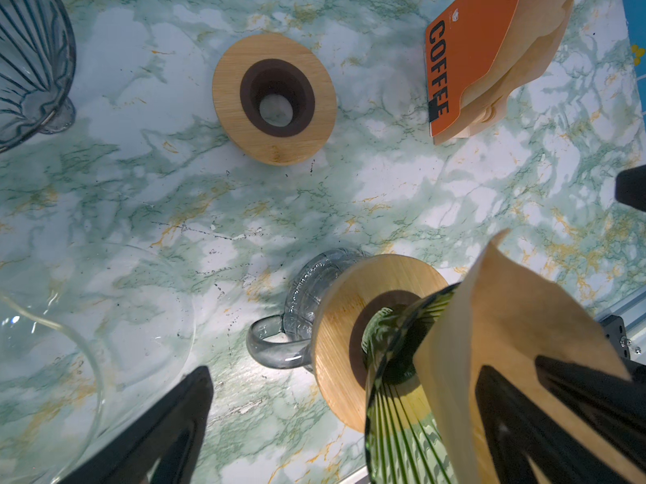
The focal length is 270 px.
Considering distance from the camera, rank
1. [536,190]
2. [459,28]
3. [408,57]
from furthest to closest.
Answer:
1. [536,190]
2. [408,57]
3. [459,28]

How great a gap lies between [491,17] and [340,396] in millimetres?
287

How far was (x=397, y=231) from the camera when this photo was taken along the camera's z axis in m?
0.281

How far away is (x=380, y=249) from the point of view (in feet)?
0.909

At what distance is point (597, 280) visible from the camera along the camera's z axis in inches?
14.27

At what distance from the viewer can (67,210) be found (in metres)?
0.213

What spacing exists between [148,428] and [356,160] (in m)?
0.241

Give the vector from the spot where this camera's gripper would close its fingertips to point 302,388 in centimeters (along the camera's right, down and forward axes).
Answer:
(-2.4, 8.2, 16.6)

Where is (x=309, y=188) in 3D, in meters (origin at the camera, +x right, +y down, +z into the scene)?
(-0.011, -0.049, 0.256)

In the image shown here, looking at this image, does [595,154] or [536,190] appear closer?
[536,190]

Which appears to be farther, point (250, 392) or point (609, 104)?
point (609, 104)

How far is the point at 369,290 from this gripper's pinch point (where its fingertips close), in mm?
68

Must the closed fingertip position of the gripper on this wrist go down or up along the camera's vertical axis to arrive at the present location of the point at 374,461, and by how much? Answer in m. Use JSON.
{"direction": "down", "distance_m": 0.026}

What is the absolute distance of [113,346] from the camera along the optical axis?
22.5 cm

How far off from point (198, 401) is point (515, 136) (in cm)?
39.8

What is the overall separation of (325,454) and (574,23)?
59.6 centimetres

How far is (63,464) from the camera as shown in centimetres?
22.2

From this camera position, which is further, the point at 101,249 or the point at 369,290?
the point at 101,249

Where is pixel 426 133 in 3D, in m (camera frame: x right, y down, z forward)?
(0.116, -0.113, 0.285)

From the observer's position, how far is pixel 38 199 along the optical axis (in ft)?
0.685

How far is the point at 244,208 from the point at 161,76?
4.63 inches

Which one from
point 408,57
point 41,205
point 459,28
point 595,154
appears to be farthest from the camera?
point 595,154

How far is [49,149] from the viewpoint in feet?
0.684

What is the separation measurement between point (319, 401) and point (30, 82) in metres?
0.329

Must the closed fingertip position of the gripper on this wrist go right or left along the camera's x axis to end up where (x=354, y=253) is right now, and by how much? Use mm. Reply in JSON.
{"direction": "right", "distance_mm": 25}

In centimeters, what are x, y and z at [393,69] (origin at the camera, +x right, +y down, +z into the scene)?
(7.5, -17.2, 27.2)

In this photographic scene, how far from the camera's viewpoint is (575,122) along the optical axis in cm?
34.3
